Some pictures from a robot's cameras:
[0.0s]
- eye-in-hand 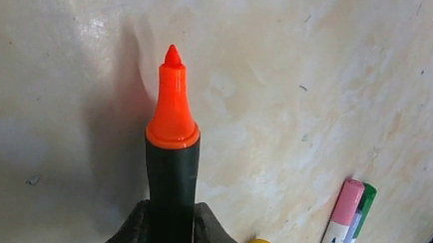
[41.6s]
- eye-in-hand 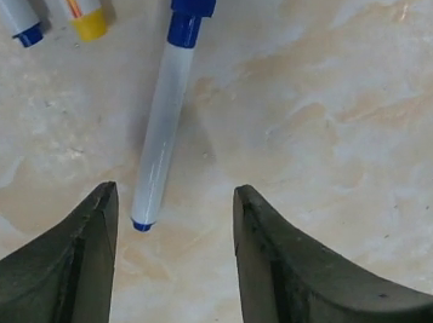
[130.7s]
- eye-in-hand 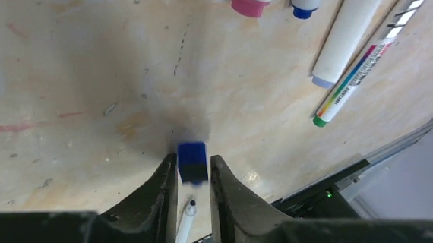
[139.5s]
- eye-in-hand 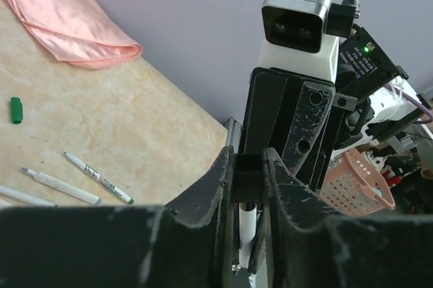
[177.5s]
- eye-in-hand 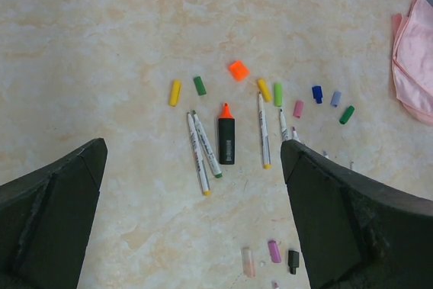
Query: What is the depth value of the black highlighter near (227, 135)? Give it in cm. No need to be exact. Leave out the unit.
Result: 47
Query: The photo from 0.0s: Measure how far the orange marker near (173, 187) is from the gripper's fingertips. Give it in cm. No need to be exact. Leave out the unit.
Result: 3
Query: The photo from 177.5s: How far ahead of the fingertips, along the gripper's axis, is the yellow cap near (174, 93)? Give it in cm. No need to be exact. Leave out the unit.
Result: 24
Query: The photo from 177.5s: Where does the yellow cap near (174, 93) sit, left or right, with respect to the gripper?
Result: left
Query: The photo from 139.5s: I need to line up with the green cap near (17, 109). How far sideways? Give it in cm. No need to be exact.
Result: 34 to the left
